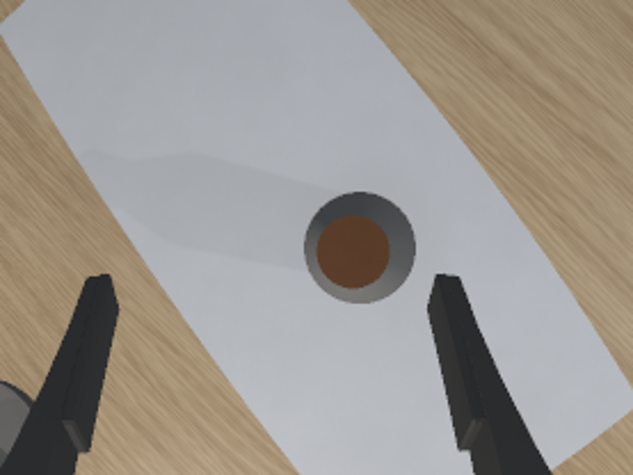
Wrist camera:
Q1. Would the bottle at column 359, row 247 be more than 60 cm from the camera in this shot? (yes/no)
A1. No.

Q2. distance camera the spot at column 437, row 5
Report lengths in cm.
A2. 40.9 cm.

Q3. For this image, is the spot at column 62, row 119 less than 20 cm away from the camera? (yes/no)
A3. No.

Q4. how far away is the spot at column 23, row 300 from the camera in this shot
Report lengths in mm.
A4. 453 mm.

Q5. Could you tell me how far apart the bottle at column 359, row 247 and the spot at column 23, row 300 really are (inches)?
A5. 13.2 in.

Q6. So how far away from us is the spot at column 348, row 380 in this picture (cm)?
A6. 41.9 cm.

